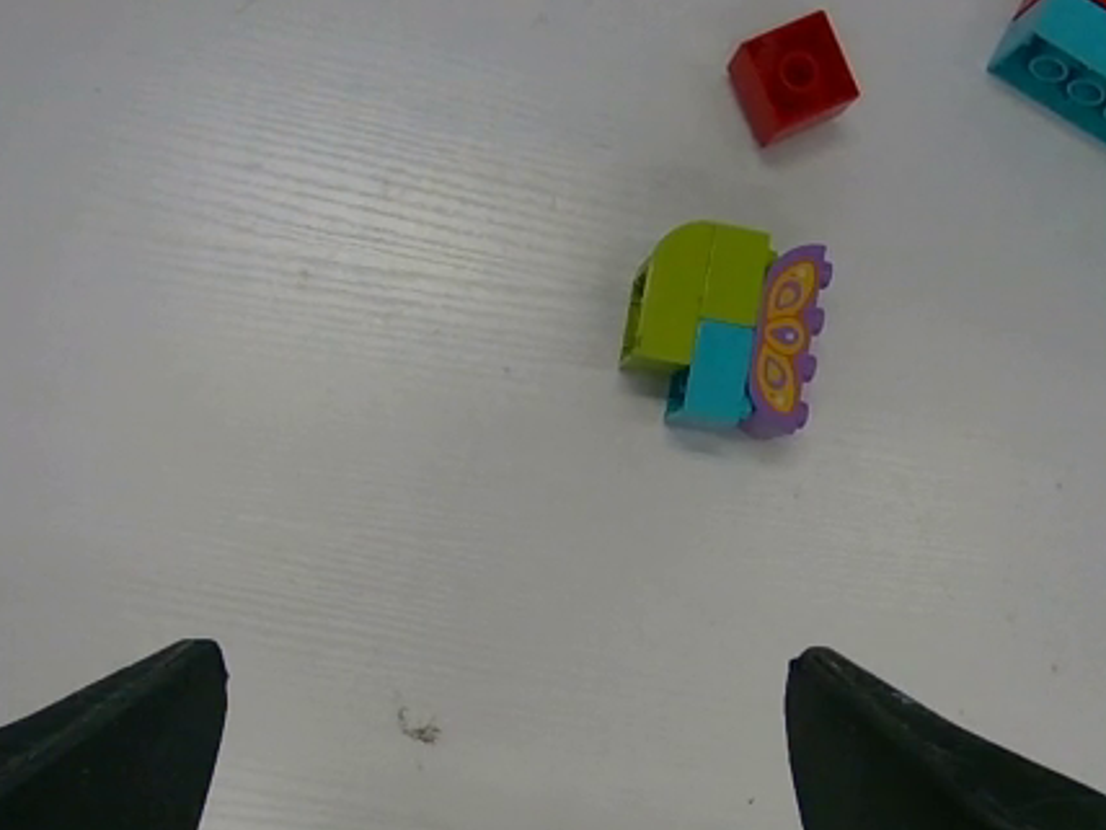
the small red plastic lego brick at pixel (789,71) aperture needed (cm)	3.6
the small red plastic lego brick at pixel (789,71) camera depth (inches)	13.3
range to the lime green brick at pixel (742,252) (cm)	32.5
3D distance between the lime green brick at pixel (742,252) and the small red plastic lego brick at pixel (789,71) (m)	0.069
